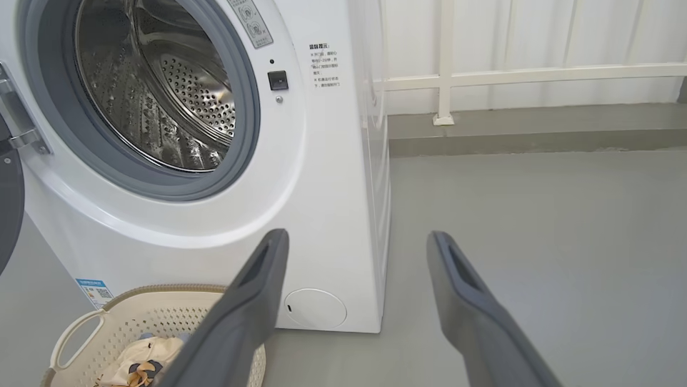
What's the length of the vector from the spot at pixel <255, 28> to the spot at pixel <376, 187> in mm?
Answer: About 267 mm.
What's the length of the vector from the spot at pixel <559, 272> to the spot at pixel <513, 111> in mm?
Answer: About 740 mm.
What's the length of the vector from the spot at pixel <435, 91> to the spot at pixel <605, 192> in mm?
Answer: About 598 mm.
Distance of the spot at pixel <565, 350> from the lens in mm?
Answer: About 558 mm.
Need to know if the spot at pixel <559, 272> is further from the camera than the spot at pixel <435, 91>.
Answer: No.
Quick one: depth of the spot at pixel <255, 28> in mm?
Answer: About 374 mm.
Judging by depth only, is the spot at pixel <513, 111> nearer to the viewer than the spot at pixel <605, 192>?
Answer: No.
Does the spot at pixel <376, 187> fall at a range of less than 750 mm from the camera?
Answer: Yes.
